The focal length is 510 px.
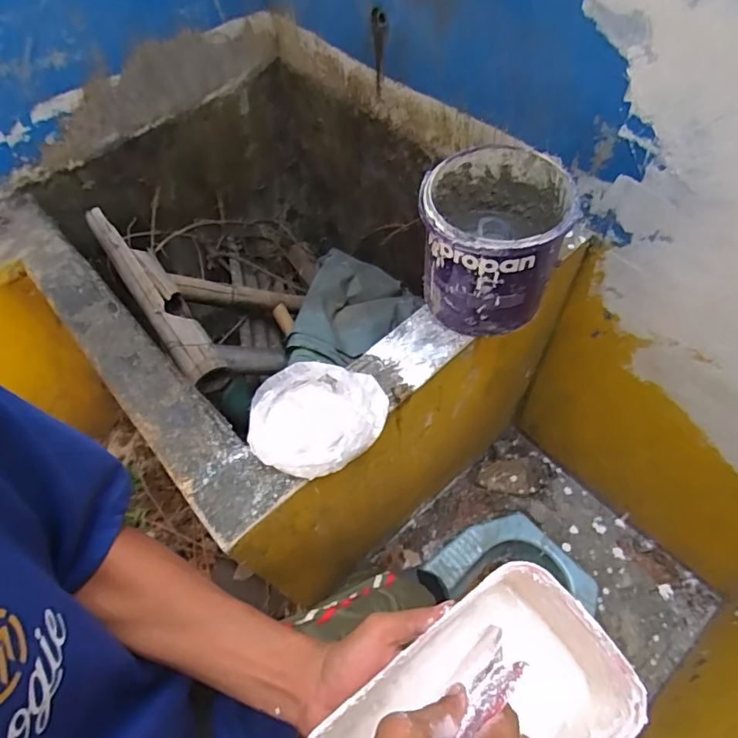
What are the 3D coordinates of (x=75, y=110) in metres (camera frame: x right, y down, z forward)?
(-0.562, -0.494, 0.973)

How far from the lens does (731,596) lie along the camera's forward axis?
3.645 ft

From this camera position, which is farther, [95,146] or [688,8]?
[95,146]

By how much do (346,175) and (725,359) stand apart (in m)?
0.919

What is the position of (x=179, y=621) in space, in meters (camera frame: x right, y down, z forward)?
(-0.139, 0.184, 0.373)

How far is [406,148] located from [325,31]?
0.377m

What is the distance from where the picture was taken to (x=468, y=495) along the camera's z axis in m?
1.348

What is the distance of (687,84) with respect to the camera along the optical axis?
595 millimetres

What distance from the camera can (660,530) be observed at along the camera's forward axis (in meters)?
1.210

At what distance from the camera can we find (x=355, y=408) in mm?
621

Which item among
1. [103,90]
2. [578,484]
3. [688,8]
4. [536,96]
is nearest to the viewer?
[688,8]

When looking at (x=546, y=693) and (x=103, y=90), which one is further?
(x=103, y=90)

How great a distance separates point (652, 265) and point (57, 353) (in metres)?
1.207

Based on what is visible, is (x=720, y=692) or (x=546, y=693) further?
(x=720, y=692)

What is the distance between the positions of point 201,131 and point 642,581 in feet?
4.885

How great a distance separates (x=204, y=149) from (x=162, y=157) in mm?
151

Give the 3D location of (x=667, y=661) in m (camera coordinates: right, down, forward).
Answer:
(0.659, 0.647, 1.124)

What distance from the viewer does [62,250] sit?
90.6cm

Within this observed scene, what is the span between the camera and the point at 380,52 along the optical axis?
3.251ft

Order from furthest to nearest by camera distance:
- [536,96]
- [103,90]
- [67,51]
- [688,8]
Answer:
1. [103,90]
2. [67,51]
3. [536,96]
4. [688,8]

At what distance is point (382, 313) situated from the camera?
3.724 feet

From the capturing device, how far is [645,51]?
606 mm

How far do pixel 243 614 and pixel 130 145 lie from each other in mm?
1005
